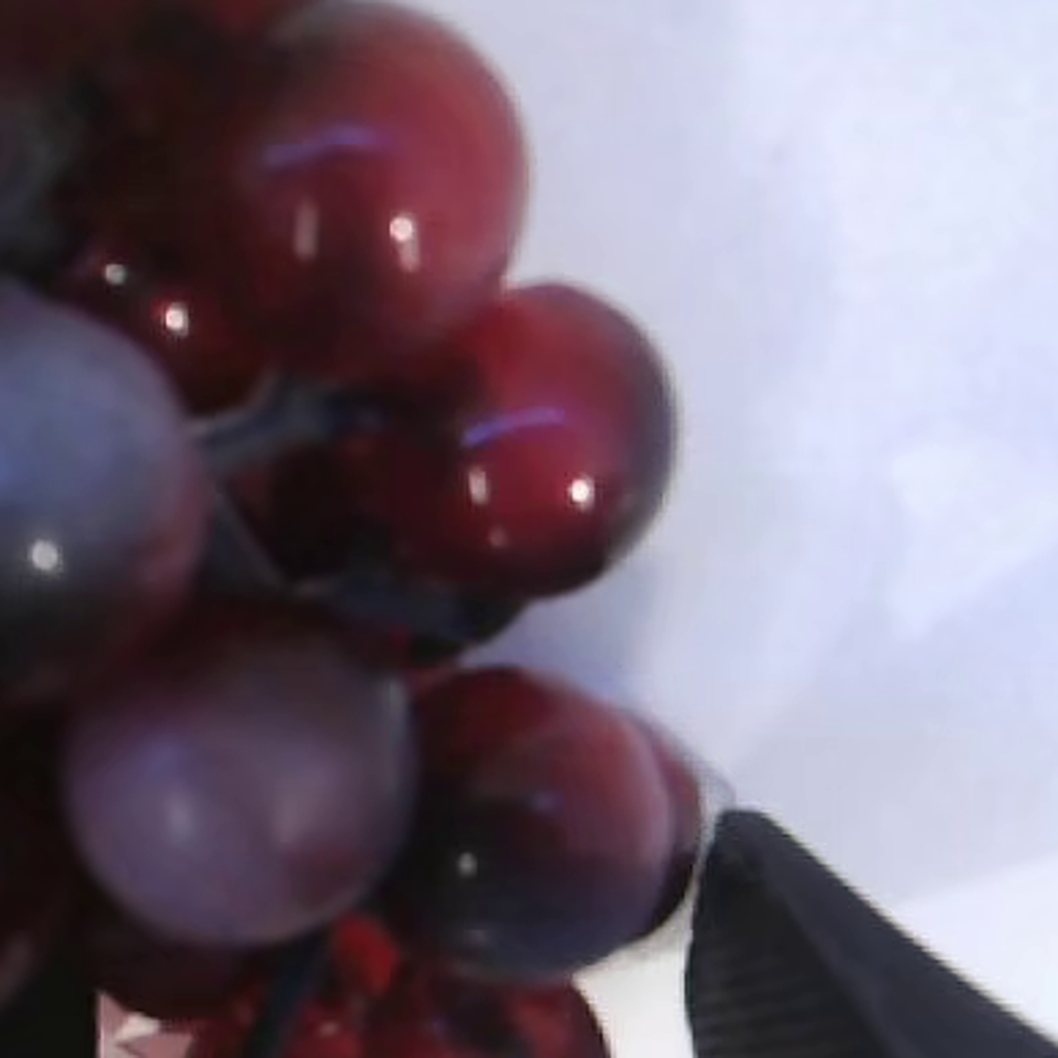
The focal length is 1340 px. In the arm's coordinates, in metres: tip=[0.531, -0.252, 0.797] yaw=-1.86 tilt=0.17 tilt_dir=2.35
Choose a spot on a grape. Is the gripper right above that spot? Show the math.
Grape: at (235, 775)
Going straight down, the gripper lands at: (381, 853)
Gap right in the picture ≈ -0.004 m
Gap up in the picture ≈ 0.047 m
Picture right, in the arm's axes = (cos(yaw), sin(yaw)) = (cos(-1.86), sin(-1.86)) = (-0.285, -0.958)
Picture up, in the arm's axes = (-sin(yaw), cos(yaw)) = (0.958, -0.285)
Move = gap right × picture right + gap up × picture up = -0.004 × (-0.285, -0.958) + 0.047 × (0.958, -0.285) = (0.046, -0.010) m
Goal = tip + move = (0.531, -0.252) + (0.046, -0.010) = (0.577, -0.262) m
Distance to move = √(0.046² + (-0.010)²) = 0.047 m
Lined up (within 0.02 m)? 0.047 ≥ 0.02, so no
